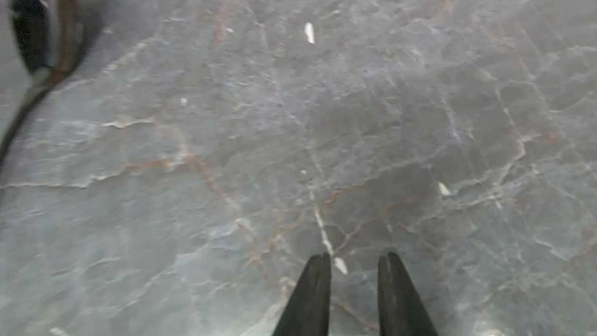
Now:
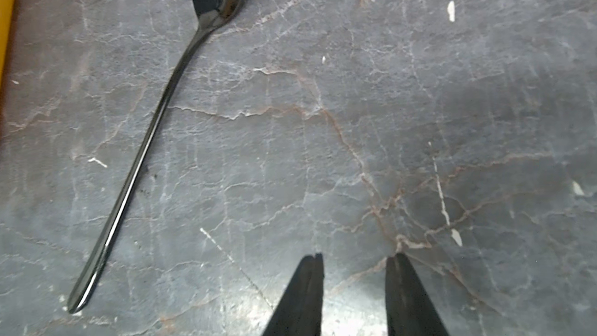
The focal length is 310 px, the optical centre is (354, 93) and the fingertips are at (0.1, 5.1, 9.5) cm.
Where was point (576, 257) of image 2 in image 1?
[451, 257]
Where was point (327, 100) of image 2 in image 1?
[192, 145]
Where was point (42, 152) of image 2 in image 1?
out of view
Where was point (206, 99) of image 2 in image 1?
[49, 169]
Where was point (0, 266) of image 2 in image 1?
out of view
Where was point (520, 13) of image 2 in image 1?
[373, 27]
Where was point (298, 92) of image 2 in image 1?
[159, 142]
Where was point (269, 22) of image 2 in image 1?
[119, 68]
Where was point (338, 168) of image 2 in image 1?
[211, 219]
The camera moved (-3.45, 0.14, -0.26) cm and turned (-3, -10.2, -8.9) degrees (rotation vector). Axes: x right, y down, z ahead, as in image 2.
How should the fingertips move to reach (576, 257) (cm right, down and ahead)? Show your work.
Match in image 1: (451, 257)
Lens distortion: small
With the camera's turn undone = (451, 257) rotated by (3, 10.2, 8.9) degrees = (484, 265)
Disparity in x = 484 - 576 = -92 px
Pixels from centre = 484 - 354 = 130 px
Depth = (focal length * move right - pixels from centre * move ahead) / disparity = (310 * (-3.45) - 130 * (-0.26)) / (-92) = (-1069.5 - (-33.8)) / (-92) = -1035.7 / (-92) = 11.3 cm
Right of the camera: about 8.1 cm
Down from the camera: about 5.6 cm
Offset = (right, down, depth) - fingertips = (8.1, 5.6, 11.3) - (0.1, 5.1, 9.5) = (8.0, 0.5, 1.8) cm
Between the fingers? no
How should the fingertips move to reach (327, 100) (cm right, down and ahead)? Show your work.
Match in image 1: (192, 145)
Lens distortion: small
With the camera's turn undone = (192, 145) rotated by (3, 10.2, 8.9) degrees = (253, 106)
Disparity in x = 253 - 327 = -74 px
Pixels from centre = 253 - 354 = -101 px
Depth = (focal length * move right - pixels from centre * move ahead) / disparity = (310 * (-3.45) - (-101) * (-0.26)) / (-74) = (-1069.5 - 26.26) / (-74) = -1095.76 / (-74) = 14.8 cm
Right of the camera = (x - centre x) * depth / focal length = (327 - 354) * 14.8 / 310 = -1.3 cm
Down from the camera = (y - centre y) * depth / focal length = (100 - 93) * 14.8 / 310 = 0.3 cm
Offset = (right, down, depth) - fingertips = (-1.3, 0.3, 14.8) - (0.1, 5.1, 9.5) = (-1.4, -4.8, 5.3) cm
Between the fingers? no
